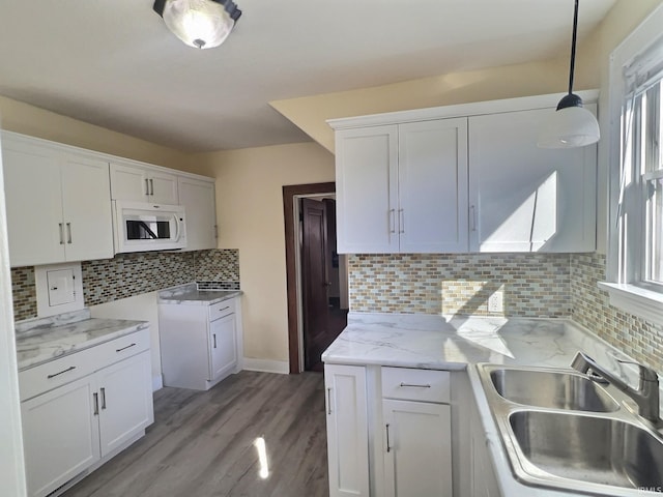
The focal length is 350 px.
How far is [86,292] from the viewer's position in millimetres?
2803

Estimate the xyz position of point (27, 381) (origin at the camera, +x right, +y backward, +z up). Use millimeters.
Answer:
(-1651, -1887, -723)

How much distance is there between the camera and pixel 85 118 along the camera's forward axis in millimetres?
2754

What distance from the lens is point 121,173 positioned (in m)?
2.80

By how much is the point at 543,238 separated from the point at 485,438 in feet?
3.82

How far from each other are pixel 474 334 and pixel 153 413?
2662mm

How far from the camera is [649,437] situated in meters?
1.10

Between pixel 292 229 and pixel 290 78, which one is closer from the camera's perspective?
pixel 290 78

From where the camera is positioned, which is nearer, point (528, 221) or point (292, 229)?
point (528, 221)

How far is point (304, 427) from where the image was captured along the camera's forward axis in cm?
276

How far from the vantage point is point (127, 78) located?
210 cm

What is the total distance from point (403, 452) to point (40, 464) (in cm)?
201

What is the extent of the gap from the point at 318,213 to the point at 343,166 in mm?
2158

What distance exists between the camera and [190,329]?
11.3 ft

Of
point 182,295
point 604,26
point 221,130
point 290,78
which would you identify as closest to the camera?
point 604,26

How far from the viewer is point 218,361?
11.5 feet

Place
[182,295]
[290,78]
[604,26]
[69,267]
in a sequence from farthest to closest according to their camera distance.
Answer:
[182,295] > [69,267] > [290,78] > [604,26]

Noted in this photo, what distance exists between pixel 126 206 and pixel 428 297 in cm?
245

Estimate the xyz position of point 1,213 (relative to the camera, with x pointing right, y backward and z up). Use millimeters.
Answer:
(-498, -524, 52)

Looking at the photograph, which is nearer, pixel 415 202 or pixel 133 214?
pixel 415 202

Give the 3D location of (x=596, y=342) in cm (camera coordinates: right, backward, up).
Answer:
(129, -169, -46)

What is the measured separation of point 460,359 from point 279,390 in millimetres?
2203

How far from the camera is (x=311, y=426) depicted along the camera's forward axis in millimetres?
2773
